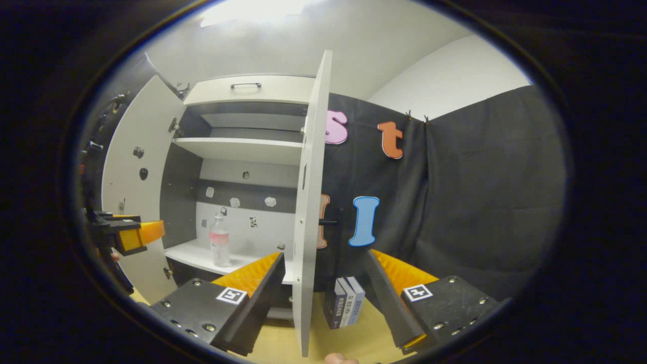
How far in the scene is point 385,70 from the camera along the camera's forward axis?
5.546ft

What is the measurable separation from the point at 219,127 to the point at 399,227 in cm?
117.5

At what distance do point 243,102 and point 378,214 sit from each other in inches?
35.56

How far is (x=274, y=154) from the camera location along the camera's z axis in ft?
1.83

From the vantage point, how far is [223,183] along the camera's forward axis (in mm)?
628

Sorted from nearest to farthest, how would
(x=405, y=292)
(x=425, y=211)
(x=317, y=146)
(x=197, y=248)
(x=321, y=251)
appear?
(x=405, y=292)
(x=317, y=146)
(x=197, y=248)
(x=321, y=251)
(x=425, y=211)

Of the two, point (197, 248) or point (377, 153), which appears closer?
point (197, 248)

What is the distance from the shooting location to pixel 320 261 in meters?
0.77

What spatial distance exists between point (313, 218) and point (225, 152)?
538mm

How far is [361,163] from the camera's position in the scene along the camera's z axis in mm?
883

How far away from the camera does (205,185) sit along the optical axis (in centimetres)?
59.7

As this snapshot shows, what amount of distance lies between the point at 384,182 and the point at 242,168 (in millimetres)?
768

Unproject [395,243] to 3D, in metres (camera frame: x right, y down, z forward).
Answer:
(0.443, 0.421, 0.853)

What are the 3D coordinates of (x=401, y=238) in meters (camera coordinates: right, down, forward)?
(0.488, 0.398, 0.871)

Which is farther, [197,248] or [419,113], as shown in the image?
[419,113]

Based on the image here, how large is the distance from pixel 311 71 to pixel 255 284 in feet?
8.34

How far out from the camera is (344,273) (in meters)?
0.80

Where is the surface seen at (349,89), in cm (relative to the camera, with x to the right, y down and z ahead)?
(42.8, -174.2, 226.9)

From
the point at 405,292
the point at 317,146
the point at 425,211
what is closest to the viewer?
the point at 405,292

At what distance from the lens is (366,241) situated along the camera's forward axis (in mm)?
845

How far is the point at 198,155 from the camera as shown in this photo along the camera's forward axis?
553 millimetres

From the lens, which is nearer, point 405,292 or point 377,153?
point 405,292

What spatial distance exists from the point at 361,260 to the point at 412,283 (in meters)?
0.89
